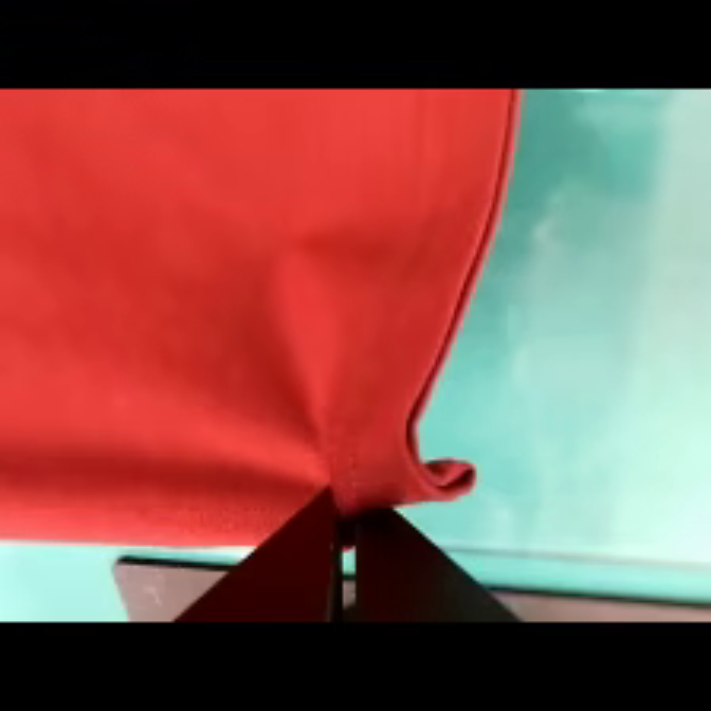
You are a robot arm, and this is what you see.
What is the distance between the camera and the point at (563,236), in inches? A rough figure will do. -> 8 in from the camera.
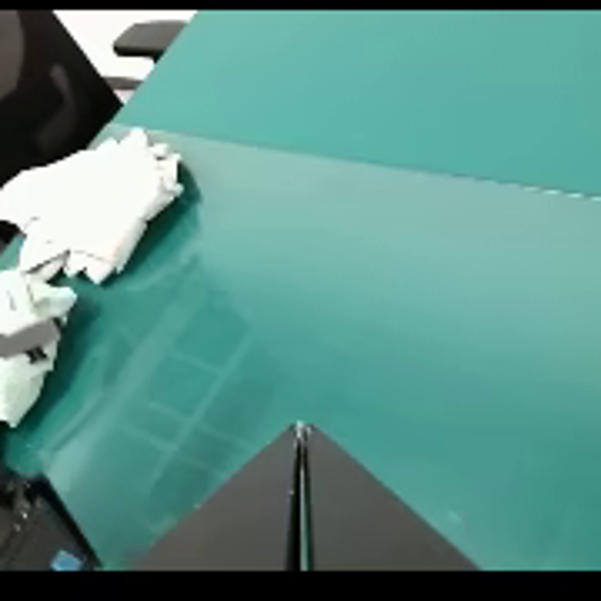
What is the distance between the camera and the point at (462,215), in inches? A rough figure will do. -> 27 in from the camera.
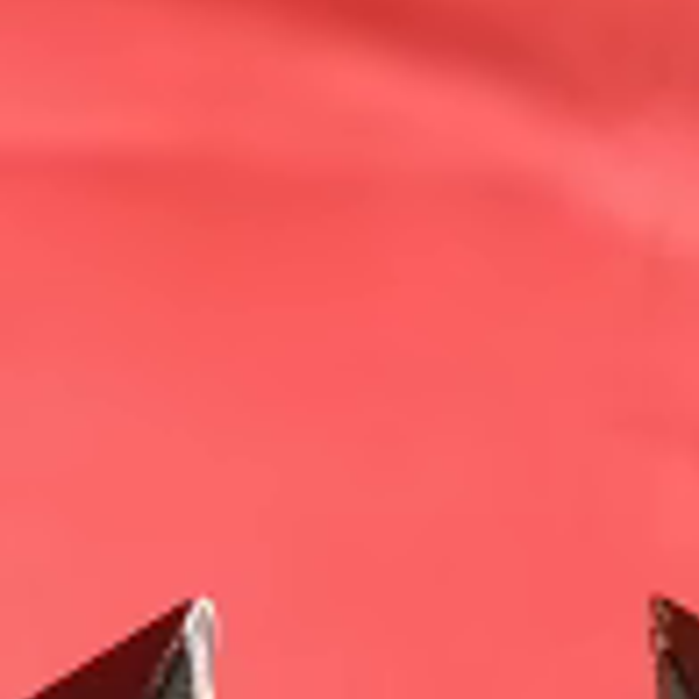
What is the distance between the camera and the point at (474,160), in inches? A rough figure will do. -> 11 in from the camera.
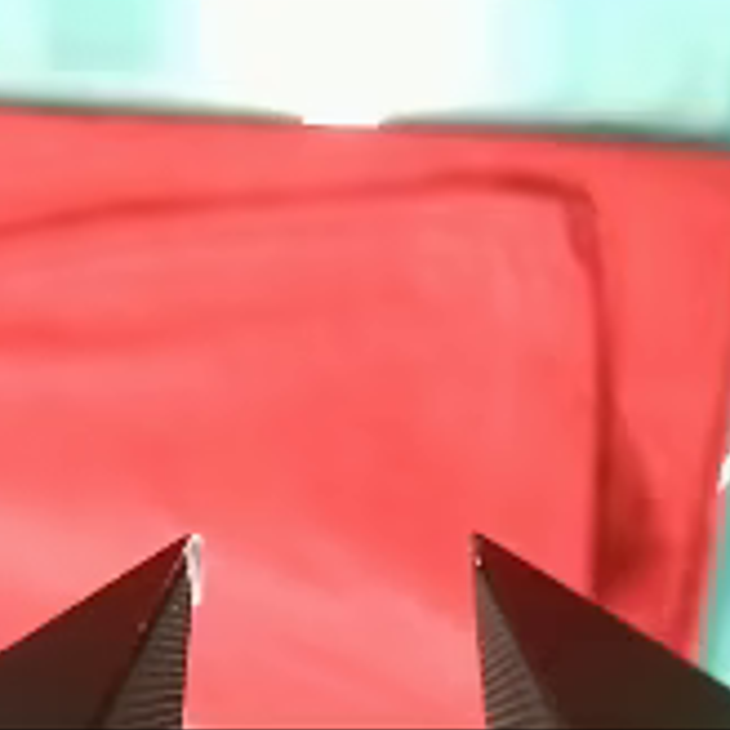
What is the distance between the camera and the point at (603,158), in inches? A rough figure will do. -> 8 in from the camera.
